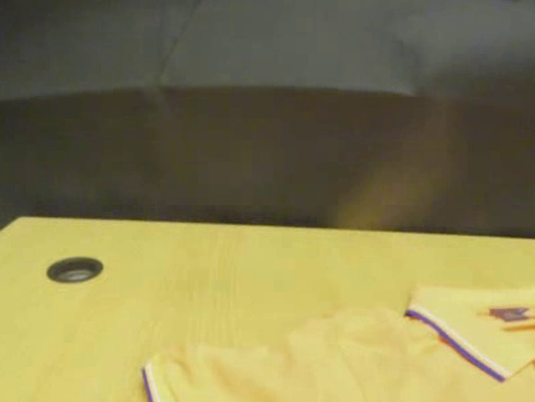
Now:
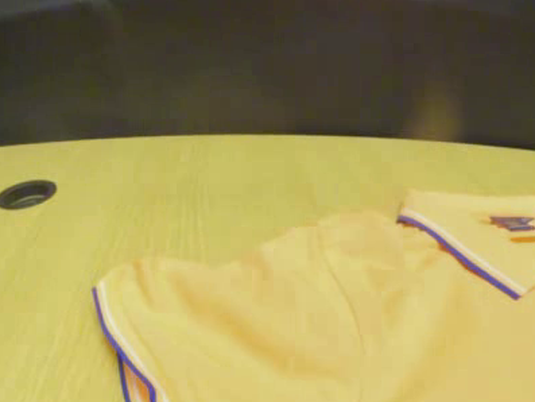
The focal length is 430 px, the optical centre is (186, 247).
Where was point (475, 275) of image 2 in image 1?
[467, 362]
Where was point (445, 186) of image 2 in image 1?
[451, 281]
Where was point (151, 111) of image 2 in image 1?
[190, 197]
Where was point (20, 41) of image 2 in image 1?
[74, 119]
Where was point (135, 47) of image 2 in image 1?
[180, 137]
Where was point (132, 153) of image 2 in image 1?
[171, 236]
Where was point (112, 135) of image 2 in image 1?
[153, 216]
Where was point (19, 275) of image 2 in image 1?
[71, 345]
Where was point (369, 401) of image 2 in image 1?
out of view
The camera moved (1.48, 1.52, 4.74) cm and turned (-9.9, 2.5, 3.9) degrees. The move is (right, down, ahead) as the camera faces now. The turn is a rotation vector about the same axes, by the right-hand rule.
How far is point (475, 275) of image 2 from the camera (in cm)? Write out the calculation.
Match in image 1: (467, 362)
Lens distortion: too large to triangulate
Depth by eye: about 24.4 cm
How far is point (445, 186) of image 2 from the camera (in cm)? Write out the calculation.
Match in image 1: (451, 281)
Lens distortion: too large to triangulate
Depth by eye: about 35.9 cm
